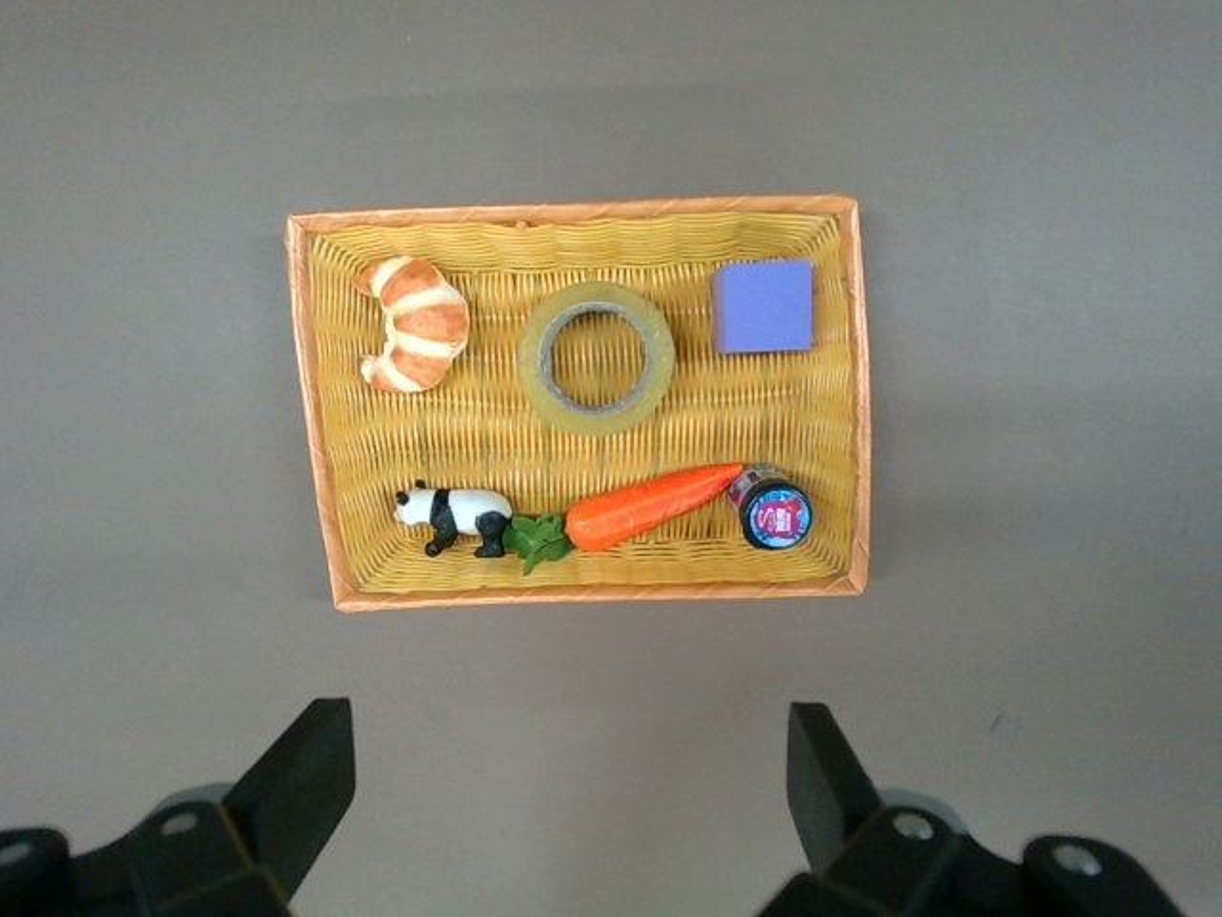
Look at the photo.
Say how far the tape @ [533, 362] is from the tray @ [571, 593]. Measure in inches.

6.7

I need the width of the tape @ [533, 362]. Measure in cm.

11.3

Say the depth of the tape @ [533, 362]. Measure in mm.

535

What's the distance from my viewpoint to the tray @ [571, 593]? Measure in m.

0.547

